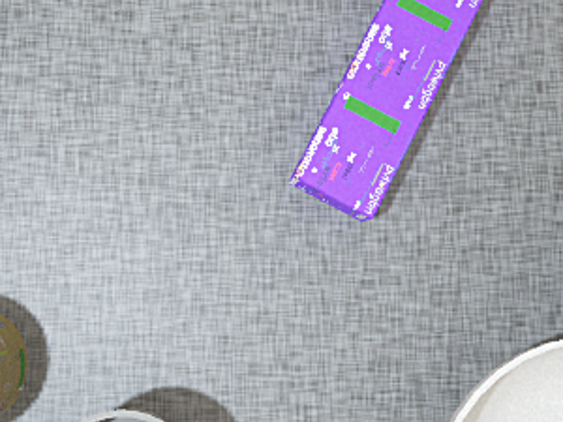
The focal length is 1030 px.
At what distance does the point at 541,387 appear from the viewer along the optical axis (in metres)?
0.563

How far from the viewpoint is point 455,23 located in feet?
1.791

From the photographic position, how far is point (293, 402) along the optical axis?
1.853ft

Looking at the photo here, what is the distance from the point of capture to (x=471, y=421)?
21.63 inches

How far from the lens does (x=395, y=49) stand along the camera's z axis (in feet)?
1.779
